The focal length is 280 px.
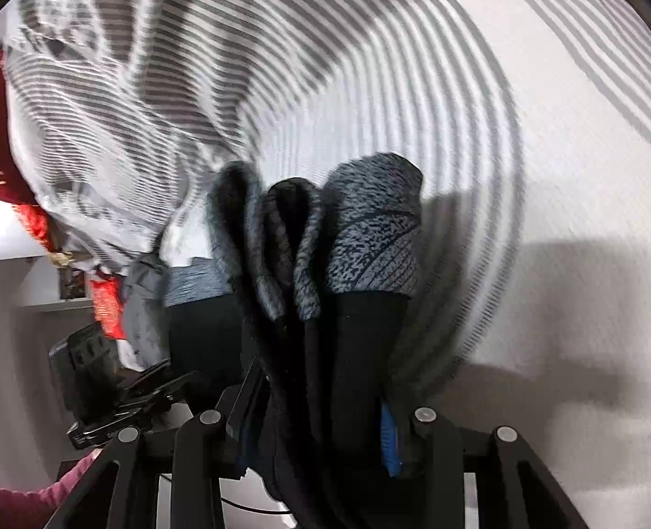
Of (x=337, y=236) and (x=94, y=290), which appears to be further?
(x=94, y=290)

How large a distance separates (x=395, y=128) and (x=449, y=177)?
0.063 metres

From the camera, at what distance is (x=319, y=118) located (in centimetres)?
26.6

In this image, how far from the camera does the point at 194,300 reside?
0.209 metres

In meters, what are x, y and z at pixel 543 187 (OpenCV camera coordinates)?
(0.113, -0.043, 0.112)

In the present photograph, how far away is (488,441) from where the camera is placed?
64 mm

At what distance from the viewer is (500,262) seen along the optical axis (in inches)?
5.09

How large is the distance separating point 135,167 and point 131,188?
0.292 ft

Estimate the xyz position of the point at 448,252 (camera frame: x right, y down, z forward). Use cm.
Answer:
(7.1, -0.8, 15.3)

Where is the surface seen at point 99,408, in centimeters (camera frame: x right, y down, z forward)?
(-19.3, 11.7, 16.1)

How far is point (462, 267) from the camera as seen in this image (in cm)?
14.6

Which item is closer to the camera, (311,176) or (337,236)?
(337,236)

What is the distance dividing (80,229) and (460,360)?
107.4 cm

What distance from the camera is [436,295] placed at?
0.157 meters

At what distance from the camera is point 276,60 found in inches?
10.11

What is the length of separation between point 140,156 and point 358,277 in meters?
0.520

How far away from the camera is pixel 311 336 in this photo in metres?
0.084

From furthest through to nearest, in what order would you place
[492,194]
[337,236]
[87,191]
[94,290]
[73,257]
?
1. [94,290]
2. [73,257]
3. [87,191]
4. [492,194]
5. [337,236]

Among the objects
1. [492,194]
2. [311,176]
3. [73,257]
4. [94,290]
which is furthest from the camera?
[94,290]

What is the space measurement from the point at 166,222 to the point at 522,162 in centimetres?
71.7

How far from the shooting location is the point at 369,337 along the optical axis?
8.9cm

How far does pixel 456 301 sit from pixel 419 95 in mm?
148

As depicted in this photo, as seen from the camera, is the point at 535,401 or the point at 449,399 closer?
the point at 535,401
